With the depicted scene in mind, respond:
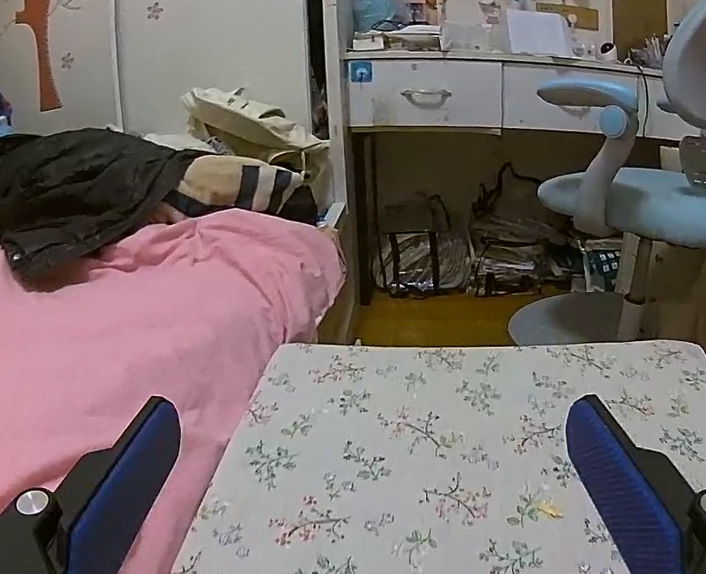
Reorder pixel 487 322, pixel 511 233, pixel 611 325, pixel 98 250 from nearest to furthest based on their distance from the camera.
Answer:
pixel 98 250 < pixel 611 325 < pixel 487 322 < pixel 511 233

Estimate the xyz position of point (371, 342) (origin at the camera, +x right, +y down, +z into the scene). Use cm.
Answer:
(5.5, 16.4, 142.3)

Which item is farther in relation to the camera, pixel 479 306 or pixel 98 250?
pixel 479 306

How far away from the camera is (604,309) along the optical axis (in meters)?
1.093

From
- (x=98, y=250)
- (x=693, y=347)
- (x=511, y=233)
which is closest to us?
(x=693, y=347)

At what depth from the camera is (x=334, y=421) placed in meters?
0.443

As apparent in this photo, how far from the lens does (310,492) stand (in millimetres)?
362

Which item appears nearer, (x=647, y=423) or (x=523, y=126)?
(x=647, y=423)

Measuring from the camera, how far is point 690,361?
462mm

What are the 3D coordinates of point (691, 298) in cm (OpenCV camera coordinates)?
(79.5, 3.6, 93.2)

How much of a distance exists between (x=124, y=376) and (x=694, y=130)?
4.929 ft

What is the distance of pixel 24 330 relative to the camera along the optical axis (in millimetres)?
457

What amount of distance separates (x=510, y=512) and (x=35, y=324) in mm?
527

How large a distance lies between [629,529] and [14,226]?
3.338 feet

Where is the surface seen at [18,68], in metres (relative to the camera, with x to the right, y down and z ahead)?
(-1.118, -0.703, 1.185)

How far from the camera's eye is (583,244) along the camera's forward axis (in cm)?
150.3

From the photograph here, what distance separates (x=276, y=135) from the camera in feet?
3.427

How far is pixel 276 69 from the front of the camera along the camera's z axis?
3.818ft

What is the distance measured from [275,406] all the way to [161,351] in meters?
0.132

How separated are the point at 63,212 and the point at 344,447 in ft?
2.202

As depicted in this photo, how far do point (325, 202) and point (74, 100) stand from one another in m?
0.869

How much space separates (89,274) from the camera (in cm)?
61.4

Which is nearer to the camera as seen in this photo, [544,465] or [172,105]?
[544,465]
